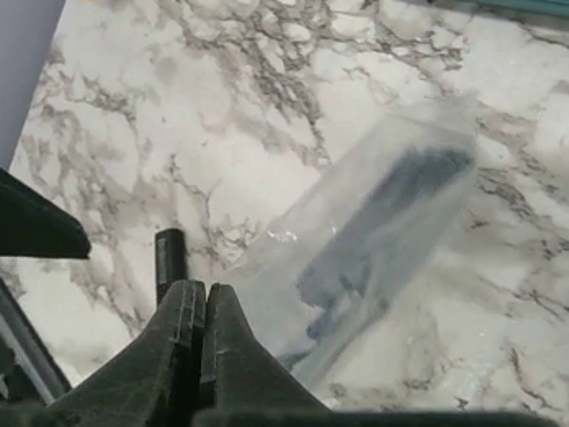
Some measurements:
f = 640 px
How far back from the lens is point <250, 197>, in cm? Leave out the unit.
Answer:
41
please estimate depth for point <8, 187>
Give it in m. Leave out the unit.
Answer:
0.19
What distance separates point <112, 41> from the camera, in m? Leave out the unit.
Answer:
0.55
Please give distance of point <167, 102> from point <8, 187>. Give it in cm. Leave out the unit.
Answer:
30
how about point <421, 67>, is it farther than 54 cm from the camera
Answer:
No
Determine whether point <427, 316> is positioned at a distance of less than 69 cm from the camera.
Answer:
Yes
